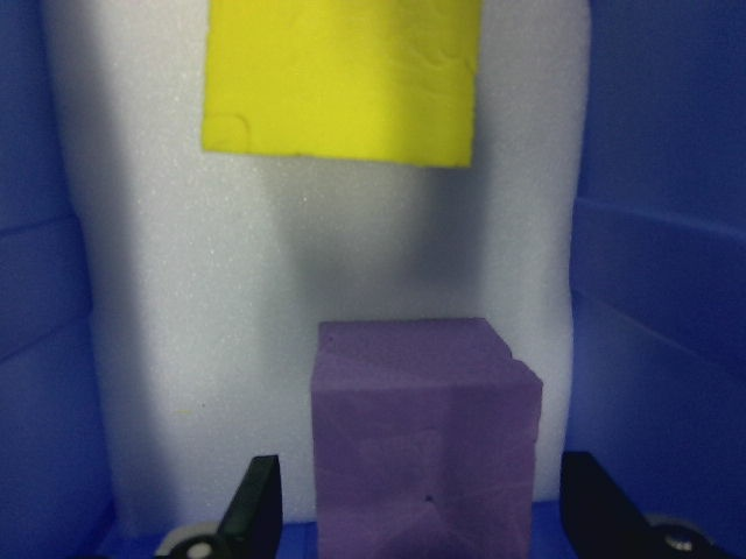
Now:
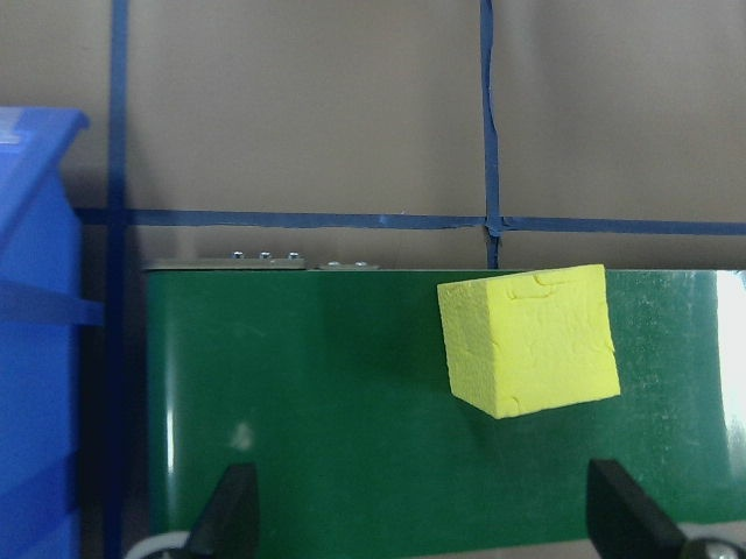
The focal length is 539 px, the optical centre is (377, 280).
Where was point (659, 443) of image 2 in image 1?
out of view
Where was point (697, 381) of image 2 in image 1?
out of view
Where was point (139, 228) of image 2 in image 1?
out of view
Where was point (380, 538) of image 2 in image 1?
out of view
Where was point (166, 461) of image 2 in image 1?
out of view
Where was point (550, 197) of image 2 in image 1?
out of view
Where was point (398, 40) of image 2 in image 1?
out of view
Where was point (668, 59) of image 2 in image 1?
out of view
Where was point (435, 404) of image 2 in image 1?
out of view
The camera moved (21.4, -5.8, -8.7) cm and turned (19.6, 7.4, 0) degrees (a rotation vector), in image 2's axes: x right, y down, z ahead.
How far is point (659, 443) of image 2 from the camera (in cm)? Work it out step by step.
Same point in image 1: out of view, so can't triangulate
Estimated depth: about 30.2 cm
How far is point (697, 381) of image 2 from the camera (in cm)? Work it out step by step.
Same point in image 1: out of view, so can't triangulate
Estimated depth: about 31.1 cm
